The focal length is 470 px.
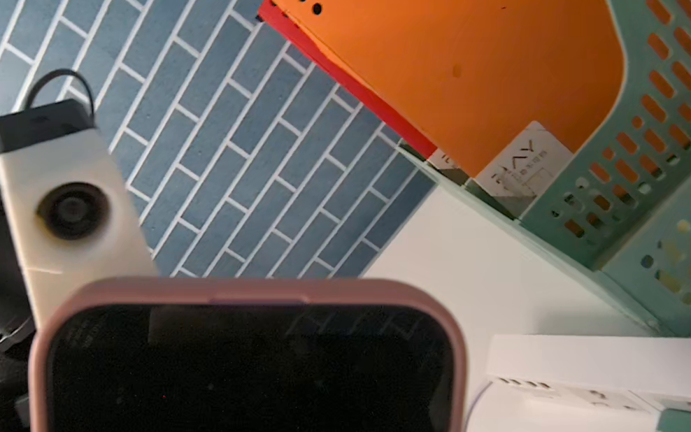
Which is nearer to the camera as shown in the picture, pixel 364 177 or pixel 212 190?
pixel 212 190

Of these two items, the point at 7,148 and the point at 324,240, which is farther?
the point at 324,240

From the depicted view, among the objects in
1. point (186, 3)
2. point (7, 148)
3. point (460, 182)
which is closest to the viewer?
point (7, 148)

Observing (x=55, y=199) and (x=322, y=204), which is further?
(x=322, y=204)

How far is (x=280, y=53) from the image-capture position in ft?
1.951

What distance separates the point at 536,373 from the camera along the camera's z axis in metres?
0.354

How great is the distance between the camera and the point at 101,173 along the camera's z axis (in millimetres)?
121

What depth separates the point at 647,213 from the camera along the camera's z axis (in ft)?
1.342

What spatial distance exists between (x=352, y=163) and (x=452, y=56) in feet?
0.953

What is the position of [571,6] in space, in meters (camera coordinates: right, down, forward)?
(0.148, -0.134, 0.382)

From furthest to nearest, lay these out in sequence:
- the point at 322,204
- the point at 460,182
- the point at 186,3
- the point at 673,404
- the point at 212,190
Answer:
the point at 322,204, the point at 212,190, the point at 186,3, the point at 460,182, the point at 673,404

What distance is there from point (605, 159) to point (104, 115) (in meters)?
0.513

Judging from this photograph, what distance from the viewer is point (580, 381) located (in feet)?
1.077

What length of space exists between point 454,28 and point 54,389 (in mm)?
380

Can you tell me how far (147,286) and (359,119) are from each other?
0.603 meters

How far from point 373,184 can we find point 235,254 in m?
0.217

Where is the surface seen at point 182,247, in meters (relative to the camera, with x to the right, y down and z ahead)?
(-0.235, 0.043, 0.644)

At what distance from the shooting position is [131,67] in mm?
543

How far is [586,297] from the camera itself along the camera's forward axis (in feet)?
1.371

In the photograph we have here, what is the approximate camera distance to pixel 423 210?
65.0 cm

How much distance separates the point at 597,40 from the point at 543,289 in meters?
0.183

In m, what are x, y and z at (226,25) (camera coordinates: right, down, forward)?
(-0.146, -0.214, 0.564)

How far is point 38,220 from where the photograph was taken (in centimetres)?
11.1
